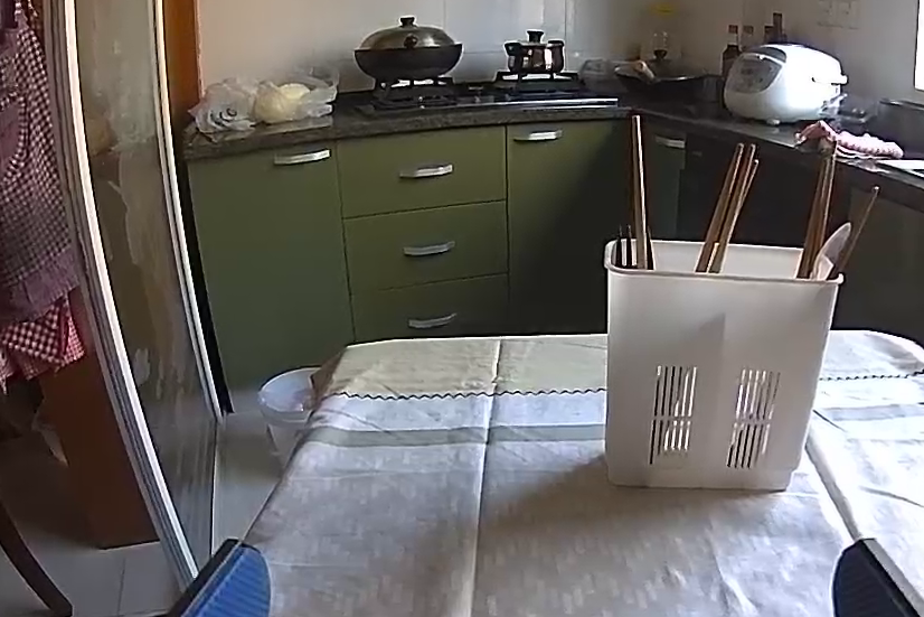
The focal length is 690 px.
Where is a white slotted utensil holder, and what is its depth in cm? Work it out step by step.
Location: (718, 375)
Edge pixels: (607, 362), (819, 368)
Span in pixels = √((819 − 607)² + (368 − 362)²) = 212 px
Real span ≈ 13.2 cm
Depth = focal length × real span / span in pixels = 690 × 13.2 / 212 = 43.0 cm
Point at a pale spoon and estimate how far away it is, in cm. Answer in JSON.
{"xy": [828, 251], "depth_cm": 41.0}
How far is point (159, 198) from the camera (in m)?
1.302
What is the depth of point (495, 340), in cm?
64.8
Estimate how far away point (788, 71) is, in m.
1.552
